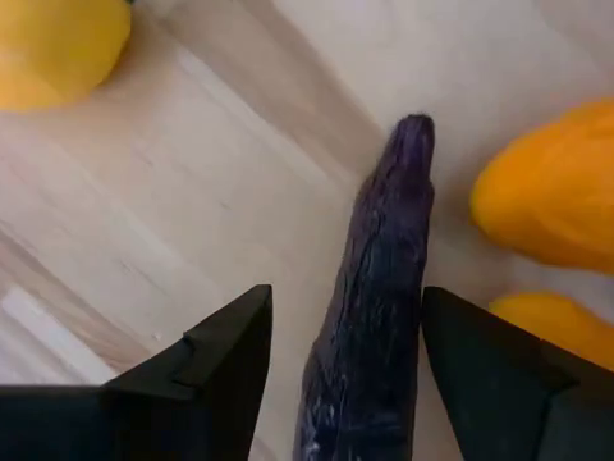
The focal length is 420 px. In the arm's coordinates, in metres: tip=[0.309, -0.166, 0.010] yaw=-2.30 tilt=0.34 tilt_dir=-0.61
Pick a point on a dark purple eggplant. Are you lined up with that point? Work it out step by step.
Dark purple eggplant: pixel (398, 204)
Where the gripper would land: (355, 306)
Error right in the picture: about 0.009 m
Error up in the picture: about 0.026 m
Picture right, in the arm's axes = (cos(yaw), sin(yaw)) = (cos(-2.30), sin(-2.30)) = (-0.666, -0.746)
Picture up, in the arm's axes = (-sin(yaw), cos(yaw)) = (0.746, -0.666)
Move = error right * picture right + error up * picture up = 0.009 * (-0.666, -0.746) + 0.026 * (0.746, -0.666) = (0.013, -0.024) m
Target = tip + move = (0.309, -0.166) + (0.013, -0.024) = (0.322, -0.190) m
Length of the move = sqrt(0.013^2 + (-0.024)^2) = 0.027 m
Lined up (within 0.02 m)? 0.027 >= 0.02, so no
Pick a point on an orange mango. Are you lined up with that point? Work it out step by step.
Orange mango: pixel (609, 192)
Where the gripper would land: (355, 306)
Error right in the picture: about 0.048 m
Error up in the picture: about 0.027 m
Picture right, in the arm's axes = (cos(yaw), sin(yaw)) = (cos(-2.30), sin(-2.30)) = (-0.666, -0.746)
Picture up, in the arm's axes = (-sin(yaw), cos(yaw)) = (0.746, -0.666)
Move = error right * picture right + error up * picture up = 0.048 * (-0.666, -0.746) + 0.027 * (0.746, -0.666) = (-0.012, -0.054) m
Target = tip + move = (0.309, -0.166) + (-0.012, -0.054) = (0.297, -0.220) m
Length of the move = sqrt((-0.012)^2 + (-0.054)^2) = 0.055 m
Lined up (within 0.02 m)? 0.055 >= 0.02, so no
